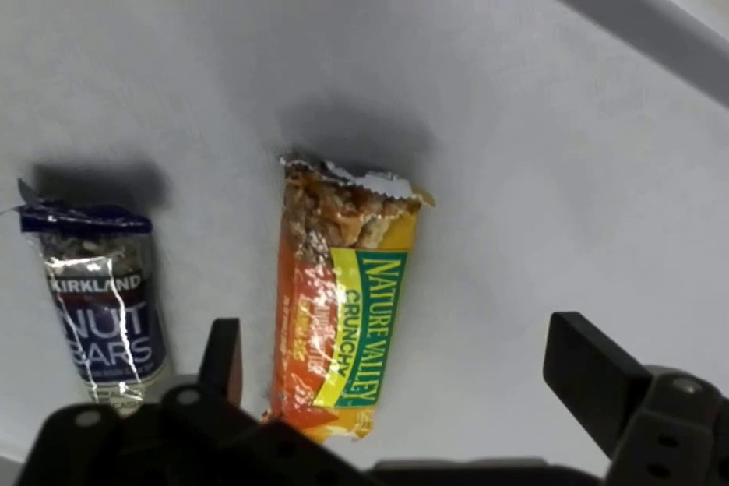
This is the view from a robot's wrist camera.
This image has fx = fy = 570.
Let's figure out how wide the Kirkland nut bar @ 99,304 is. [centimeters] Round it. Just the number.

4

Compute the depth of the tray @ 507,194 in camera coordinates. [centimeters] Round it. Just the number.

19

